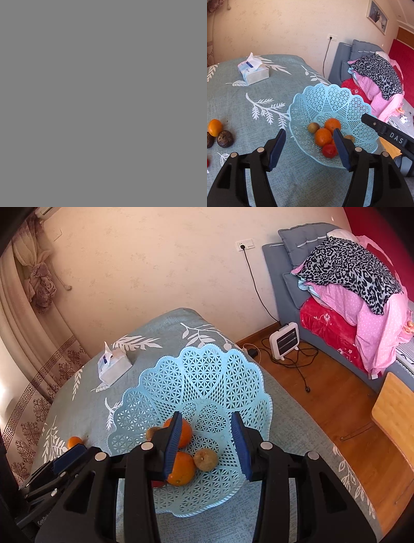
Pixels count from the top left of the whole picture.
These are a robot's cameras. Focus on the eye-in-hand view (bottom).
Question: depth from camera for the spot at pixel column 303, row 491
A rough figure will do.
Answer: 5 centimeters

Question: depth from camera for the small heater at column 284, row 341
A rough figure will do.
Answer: 112 centimeters

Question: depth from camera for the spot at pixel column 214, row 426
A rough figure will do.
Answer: 19 centimeters

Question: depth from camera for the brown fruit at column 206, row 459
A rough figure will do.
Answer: 15 centimeters

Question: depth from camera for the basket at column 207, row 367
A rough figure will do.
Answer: 23 centimeters

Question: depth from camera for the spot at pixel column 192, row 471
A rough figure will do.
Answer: 15 centimeters

